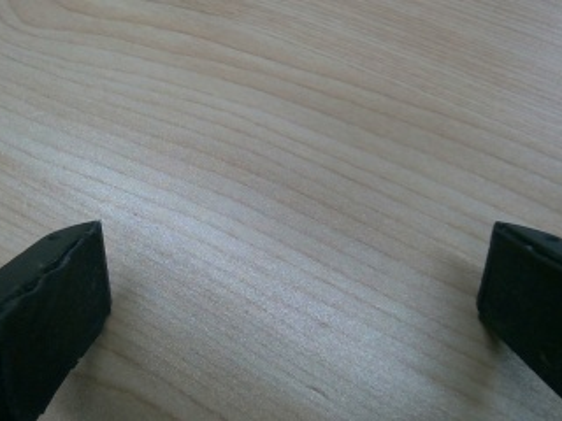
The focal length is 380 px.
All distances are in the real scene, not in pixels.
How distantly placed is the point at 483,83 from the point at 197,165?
0.100 metres

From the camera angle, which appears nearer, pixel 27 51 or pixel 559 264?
pixel 559 264

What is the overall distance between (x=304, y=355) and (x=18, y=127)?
0.375ft

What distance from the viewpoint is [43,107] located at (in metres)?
0.123

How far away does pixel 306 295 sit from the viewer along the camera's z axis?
10.1 cm

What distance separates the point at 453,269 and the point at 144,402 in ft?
0.283

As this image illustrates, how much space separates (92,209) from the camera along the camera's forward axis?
0.109m

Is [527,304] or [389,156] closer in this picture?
[527,304]

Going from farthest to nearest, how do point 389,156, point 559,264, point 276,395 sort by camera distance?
point 389,156 → point 276,395 → point 559,264

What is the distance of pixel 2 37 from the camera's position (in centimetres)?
13.6

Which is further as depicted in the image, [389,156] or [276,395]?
[389,156]

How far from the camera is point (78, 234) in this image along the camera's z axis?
0.074 meters

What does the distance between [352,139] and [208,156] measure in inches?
1.79

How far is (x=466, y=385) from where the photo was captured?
9.4 cm

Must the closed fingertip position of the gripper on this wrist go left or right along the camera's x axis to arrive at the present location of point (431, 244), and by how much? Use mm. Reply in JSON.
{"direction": "right", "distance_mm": 39}

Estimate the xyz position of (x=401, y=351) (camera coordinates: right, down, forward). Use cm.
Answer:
(3.0, 3.5, 9.6)

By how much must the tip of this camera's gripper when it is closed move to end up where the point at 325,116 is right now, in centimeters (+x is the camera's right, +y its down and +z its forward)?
(1.2, -3.7, 1.3)

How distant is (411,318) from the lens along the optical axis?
0.100 metres

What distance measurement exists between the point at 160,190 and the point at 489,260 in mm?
87

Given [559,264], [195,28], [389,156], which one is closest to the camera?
[559,264]

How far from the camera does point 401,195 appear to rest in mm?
114

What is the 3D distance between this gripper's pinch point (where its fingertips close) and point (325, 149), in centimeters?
2.9

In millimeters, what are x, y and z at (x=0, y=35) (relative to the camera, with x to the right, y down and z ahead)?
(-105, -66, 136)

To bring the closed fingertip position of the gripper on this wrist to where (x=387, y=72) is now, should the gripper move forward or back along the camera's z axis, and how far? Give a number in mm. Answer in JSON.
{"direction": "forward", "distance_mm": 21}

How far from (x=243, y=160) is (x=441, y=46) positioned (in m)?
0.085

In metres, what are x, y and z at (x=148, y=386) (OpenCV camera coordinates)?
(-0.032, 0.043, 0.090)

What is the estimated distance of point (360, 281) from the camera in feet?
0.339
